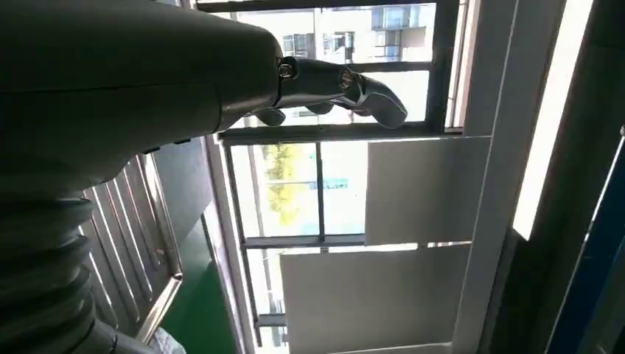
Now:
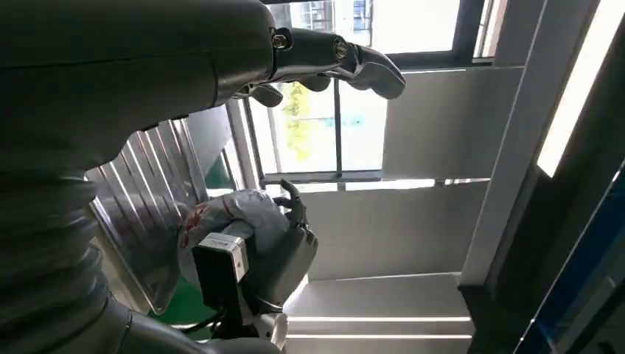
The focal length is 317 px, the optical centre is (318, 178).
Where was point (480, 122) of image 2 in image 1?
[456, 186]
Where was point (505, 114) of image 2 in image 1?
[479, 179]
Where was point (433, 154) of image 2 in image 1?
[414, 217]
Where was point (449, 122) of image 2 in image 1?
[428, 186]
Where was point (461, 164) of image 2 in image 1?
[442, 228]
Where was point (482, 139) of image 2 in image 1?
[460, 202]
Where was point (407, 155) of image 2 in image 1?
[391, 217]
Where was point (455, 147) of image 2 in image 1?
[435, 210]
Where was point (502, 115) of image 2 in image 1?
[476, 179]
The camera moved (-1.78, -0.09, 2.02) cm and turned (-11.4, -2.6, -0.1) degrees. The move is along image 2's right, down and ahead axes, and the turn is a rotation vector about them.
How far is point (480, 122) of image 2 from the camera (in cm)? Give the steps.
Match in image 1: (456, 186)
Lens distortion: small
Corrected for the turn = (456, 186) rotated by (11.4, 2.6, 0.1) degrees = (476, 122)
Shift in x = 476 − 480 = -4 px, too small to triangulate
Estimated depth ≈ 200.2 cm
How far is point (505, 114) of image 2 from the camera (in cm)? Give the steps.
Match in image 1: (479, 179)
Lens distortion: small
Corrected for the turn = (479, 179) rotated by (11.4, 2.6, 0.1) degrees = (501, 115)
Shift in x = 501 − 505 = -4 px, too small to triangulate
Estimated depth ≈ 197.7 cm
